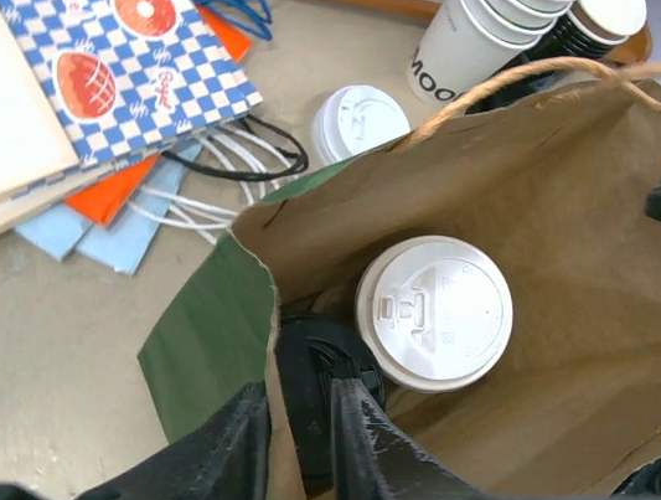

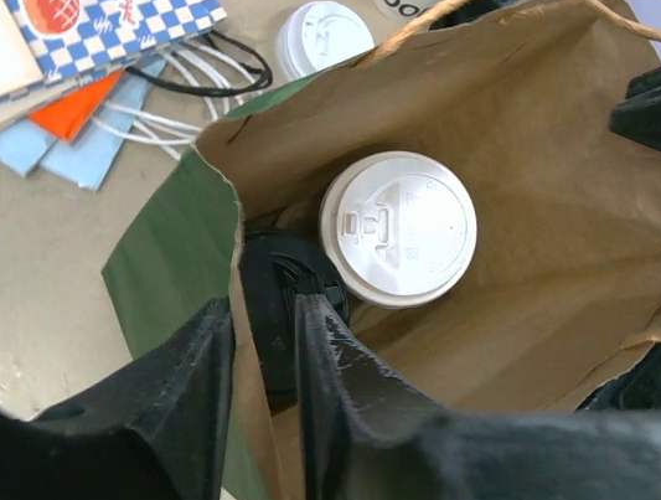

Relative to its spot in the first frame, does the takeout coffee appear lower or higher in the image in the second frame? higher
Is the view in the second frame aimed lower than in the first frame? yes
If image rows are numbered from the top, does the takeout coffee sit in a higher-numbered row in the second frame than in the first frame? no
